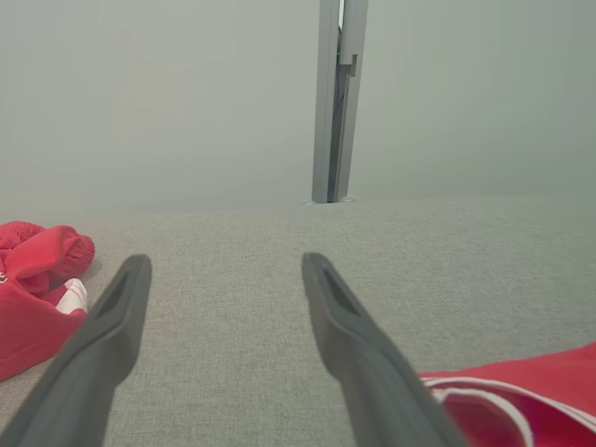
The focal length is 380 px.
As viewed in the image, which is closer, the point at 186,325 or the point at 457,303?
the point at 186,325

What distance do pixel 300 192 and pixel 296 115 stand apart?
15.3 cm

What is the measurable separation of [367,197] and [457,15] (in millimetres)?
344

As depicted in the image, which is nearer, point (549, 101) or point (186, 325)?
point (186, 325)

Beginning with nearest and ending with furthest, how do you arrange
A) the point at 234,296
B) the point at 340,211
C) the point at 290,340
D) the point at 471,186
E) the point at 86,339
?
the point at 86,339 → the point at 290,340 → the point at 234,296 → the point at 340,211 → the point at 471,186

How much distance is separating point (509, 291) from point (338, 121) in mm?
483

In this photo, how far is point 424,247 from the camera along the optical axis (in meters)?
0.365

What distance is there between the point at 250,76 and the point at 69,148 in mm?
360

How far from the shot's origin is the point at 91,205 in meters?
0.713

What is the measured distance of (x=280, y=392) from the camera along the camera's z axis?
22.3cm

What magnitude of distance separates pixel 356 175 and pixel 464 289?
19.04 inches

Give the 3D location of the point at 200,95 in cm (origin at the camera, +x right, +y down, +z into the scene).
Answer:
(-16.7, -22.2, 64.2)

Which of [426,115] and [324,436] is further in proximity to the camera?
[426,115]

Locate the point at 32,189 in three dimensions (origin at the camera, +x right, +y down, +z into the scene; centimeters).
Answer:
(-52.0, -6.5, 67.7)

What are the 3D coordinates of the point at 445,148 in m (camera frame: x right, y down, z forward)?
(0.274, -0.140, 0.768)

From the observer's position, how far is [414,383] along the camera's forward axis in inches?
2.62

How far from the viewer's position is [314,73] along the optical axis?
2.155ft

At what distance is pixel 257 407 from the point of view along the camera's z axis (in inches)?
8.43

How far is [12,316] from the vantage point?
19.9 cm

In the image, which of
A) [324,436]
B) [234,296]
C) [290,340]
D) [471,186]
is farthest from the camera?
[471,186]

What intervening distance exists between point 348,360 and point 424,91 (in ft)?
2.341

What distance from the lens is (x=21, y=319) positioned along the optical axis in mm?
203

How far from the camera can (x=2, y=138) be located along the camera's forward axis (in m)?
0.619
